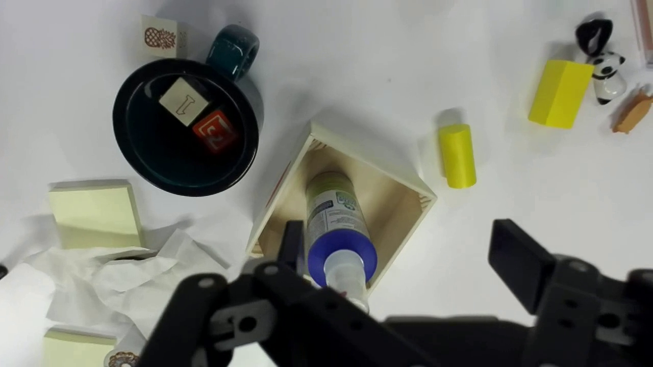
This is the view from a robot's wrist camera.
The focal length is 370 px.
I want the depth gap: how far behind the red block located at (215, 130) is the surface at (290, 129), in inches? Answer in a sentence. The surface at (290, 129) is farther by 2.0 inches.
How far from the camera would you say the surface at (495, 200) is, in inches? Answer in a sentence. The camera is 16.6 inches from the surface at (495, 200).
I need the actual distance from the white block located at (183, 101) to the yellow cylinder located at (457, 156), not the on-screen one. Give it in inches. Tell me briefly. Around 10.2 inches, point to point.
What's the depth to the white block located at (183, 101), in inches? Answer in a sentence. That's 12.2 inches.
Compare the surface at (623, 262) with the yellow cylinder located at (457, 156): which one is closer to the camera? Reply in plain English. The yellow cylinder located at (457, 156), by the look of it.
how far apart the surface at (217, 341) and the red block located at (215, 130)
Give it in inches. Tell me briefly. Somewhere around 9.7 inches.
